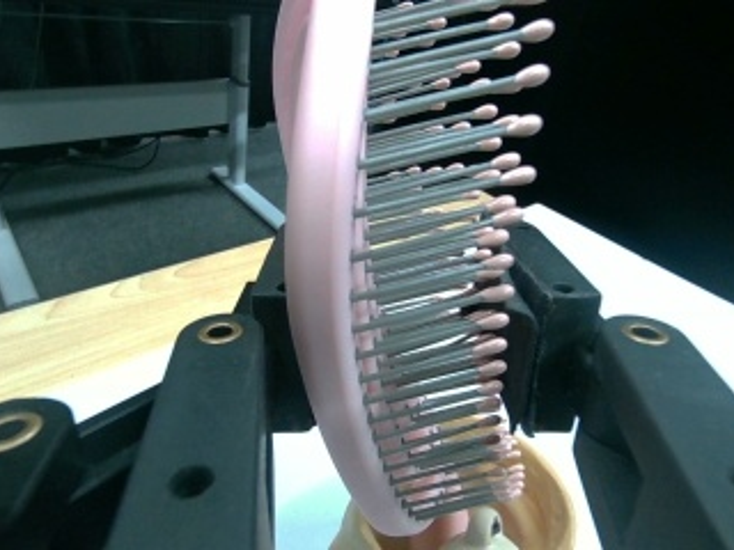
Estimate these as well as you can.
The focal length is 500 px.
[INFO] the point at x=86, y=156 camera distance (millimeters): 1835
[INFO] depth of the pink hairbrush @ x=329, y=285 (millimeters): 71
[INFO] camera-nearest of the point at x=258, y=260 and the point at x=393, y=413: point at x=393, y=413
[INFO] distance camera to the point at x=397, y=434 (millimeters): 92
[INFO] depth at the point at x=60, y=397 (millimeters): 256
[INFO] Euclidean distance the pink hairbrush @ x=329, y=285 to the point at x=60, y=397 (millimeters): 248
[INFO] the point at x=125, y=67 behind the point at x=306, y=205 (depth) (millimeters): 1386
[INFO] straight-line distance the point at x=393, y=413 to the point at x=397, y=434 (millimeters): 5
